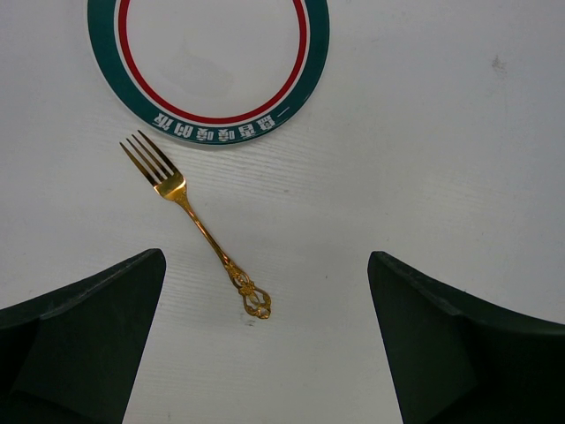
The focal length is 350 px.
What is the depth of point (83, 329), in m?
0.088
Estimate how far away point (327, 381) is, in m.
0.346
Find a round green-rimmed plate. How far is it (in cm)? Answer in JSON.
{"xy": [213, 71], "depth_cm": 30.7}
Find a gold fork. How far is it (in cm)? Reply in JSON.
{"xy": [163, 176], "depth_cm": 30.8}
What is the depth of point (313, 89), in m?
0.320
